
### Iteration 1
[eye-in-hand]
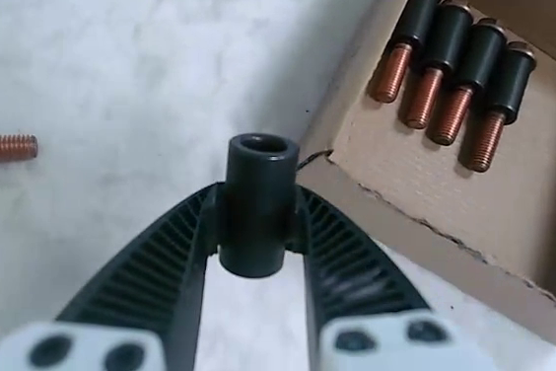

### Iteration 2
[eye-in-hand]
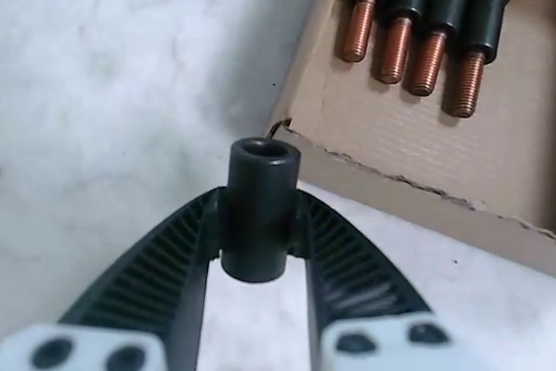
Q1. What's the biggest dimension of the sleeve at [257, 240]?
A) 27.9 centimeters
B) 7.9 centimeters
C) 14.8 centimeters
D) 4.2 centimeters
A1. D

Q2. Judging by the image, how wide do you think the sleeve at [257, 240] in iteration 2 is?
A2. 2.2 centimeters

